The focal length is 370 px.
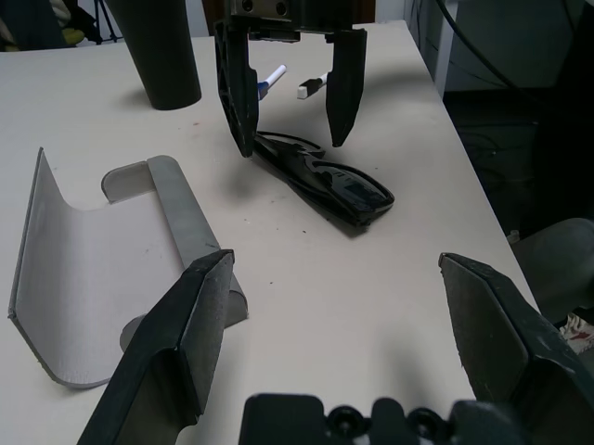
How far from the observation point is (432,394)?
141mm

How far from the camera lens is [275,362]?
0.159m

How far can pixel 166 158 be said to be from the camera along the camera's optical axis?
0.268 meters

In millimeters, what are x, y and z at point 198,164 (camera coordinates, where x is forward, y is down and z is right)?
(308, -53, -84)

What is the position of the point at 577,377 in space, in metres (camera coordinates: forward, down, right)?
(0.065, 0.027, 0.050)

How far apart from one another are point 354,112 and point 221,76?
8.6 cm

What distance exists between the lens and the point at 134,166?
0.261 meters

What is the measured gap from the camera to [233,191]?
0.885 ft

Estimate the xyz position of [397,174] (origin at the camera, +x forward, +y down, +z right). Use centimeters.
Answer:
(26.3, -3.8, 7.2)

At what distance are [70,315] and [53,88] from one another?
50.0 cm

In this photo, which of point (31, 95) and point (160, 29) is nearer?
point (160, 29)

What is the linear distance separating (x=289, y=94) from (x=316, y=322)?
0.312 meters

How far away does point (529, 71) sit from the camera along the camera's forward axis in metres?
1.911

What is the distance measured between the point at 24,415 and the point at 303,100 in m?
0.348

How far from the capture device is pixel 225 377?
0.156 metres

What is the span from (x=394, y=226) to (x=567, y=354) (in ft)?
0.499

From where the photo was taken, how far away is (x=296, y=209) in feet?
0.798

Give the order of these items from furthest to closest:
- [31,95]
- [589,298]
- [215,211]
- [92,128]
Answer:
[31,95]
[92,128]
[589,298]
[215,211]

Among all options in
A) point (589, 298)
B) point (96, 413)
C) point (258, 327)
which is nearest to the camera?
point (96, 413)

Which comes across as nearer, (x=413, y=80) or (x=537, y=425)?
(x=537, y=425)

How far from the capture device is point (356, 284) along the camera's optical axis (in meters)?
0.188

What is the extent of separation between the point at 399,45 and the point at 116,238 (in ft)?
1.541

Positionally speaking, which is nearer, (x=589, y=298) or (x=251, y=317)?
(x=251, y=317)
